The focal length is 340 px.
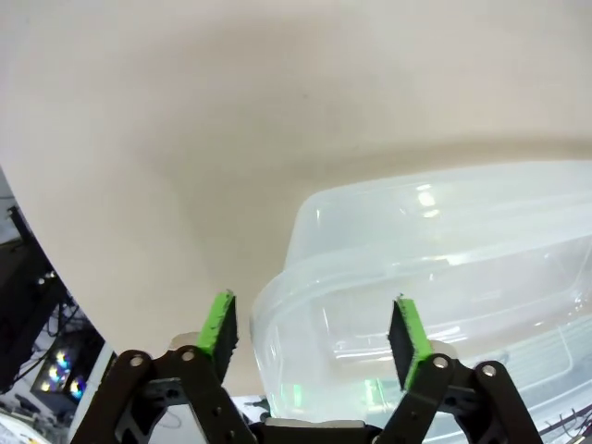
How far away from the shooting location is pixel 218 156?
0.188 metres

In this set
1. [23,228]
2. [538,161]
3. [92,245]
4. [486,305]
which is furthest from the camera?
[23,228]

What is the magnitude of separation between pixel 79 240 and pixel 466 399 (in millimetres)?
260

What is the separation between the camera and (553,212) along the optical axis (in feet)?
0.666

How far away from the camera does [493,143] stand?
0.590 feet

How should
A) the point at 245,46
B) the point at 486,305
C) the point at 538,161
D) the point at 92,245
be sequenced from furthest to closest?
1. the point at 486,305
2. the point at 92,245
3. the point at 538,161
4. the point at 245,46

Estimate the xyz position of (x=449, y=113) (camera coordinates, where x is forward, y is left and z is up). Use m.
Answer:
(0.172, -0.088, 0.065)

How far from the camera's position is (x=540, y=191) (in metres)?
0.195

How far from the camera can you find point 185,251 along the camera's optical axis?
0.222 m

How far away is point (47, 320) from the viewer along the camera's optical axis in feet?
3.564

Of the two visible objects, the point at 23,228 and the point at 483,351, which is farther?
the point at 23,228

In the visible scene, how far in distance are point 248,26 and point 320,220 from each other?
0.400ft

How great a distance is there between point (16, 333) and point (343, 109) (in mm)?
1356

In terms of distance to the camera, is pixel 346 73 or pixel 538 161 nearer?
pixel 346 73

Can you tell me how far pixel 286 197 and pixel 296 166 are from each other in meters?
0.021

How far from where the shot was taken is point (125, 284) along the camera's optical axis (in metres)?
0.240

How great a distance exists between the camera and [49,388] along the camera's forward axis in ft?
4.217

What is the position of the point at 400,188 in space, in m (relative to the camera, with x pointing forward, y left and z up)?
(0.197, -0.064, 0.024)

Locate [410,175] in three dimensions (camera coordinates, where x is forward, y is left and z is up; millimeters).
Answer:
(193, -69, 31)

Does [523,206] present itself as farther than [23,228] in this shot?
No

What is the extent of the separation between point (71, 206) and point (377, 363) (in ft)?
0.938

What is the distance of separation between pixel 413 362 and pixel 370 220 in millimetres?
117

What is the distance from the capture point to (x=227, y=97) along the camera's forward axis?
6.68 inches
